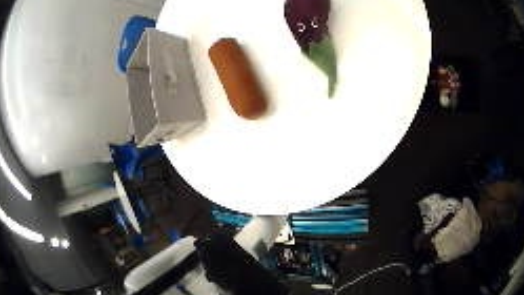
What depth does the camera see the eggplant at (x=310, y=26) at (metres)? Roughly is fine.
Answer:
0.25 metres
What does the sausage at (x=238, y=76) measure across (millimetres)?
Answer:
73 millimetres
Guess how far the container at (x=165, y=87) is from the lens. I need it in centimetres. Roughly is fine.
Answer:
37 centimetres
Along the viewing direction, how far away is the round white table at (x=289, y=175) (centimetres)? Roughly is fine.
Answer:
37 centimetres
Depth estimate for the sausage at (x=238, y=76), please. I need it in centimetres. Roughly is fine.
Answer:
32 centimetres
